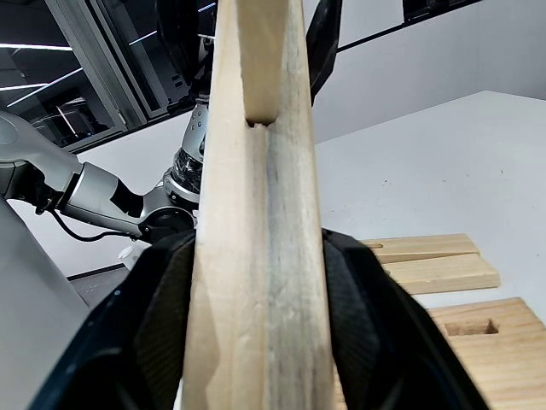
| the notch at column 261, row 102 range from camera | 9 centimetres |
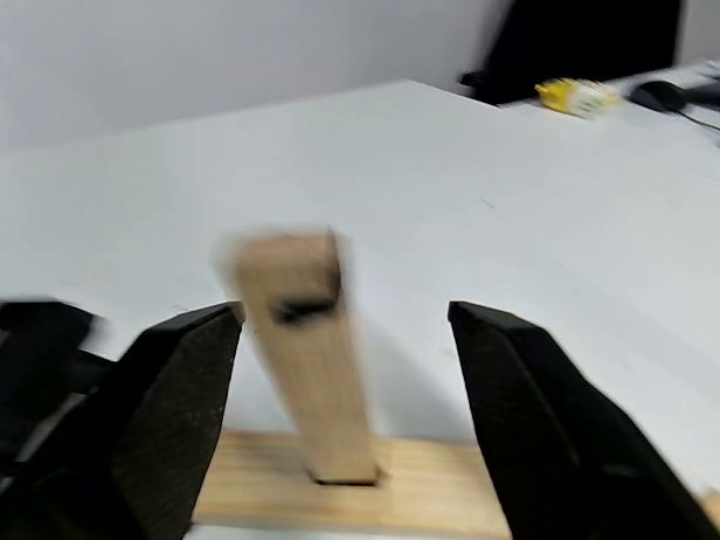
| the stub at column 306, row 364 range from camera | 11 centimetres |
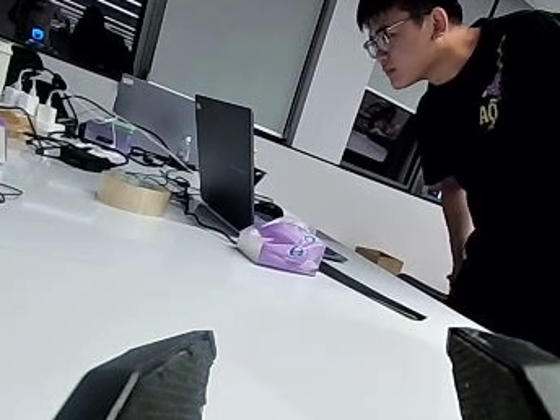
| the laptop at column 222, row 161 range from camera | 108 centimetres |
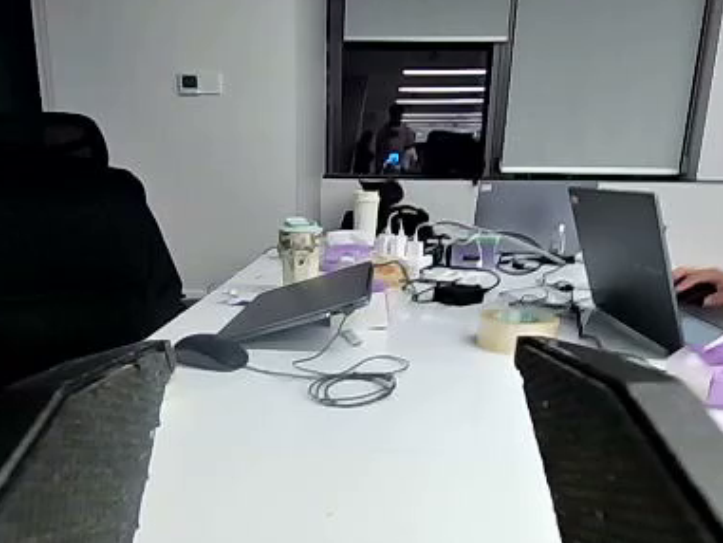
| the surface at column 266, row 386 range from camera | 67 centimetres |
